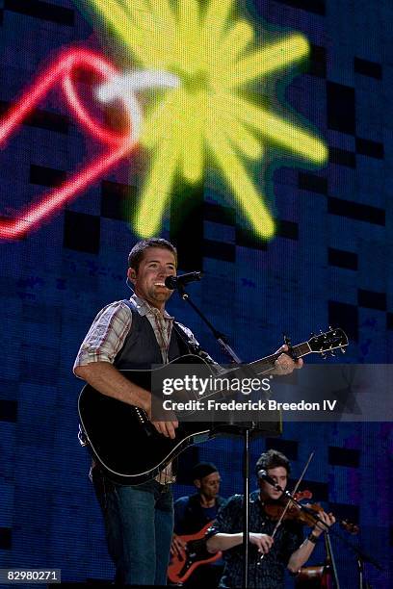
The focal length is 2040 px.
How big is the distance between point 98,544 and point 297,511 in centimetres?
155

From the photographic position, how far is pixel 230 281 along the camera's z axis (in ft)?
46.5

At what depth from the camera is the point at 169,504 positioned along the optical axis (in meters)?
6.85

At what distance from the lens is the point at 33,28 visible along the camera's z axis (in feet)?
43.6

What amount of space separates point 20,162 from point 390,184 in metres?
4.13

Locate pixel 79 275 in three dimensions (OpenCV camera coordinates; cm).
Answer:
(-74, -12, 1291)

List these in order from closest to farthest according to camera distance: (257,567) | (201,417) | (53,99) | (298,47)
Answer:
(201,417)
(257,567)
(53,99)
(298,47)

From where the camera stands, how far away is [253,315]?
14289mm

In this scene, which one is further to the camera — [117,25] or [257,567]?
[117,25]

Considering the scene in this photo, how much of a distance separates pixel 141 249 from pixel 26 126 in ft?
18.7

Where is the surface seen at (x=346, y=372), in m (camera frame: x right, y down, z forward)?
(1.07, 0.56, 14.55)

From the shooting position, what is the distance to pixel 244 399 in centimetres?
683

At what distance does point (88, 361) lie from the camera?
22.2 feet

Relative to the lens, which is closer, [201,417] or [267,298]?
[201,417]

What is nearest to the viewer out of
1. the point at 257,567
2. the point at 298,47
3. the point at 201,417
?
the point at 201,417

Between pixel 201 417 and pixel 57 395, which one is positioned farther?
pixel 57 395

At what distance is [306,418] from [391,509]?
0.88m

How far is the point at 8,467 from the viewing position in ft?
39.2

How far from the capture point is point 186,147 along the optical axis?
14.1 metres

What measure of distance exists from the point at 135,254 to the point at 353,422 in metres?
7.44

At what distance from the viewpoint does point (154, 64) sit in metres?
14.1

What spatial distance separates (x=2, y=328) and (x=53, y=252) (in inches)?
30.2

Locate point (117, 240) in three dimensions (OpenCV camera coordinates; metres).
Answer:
(-0.51, -0.36, 13.34)
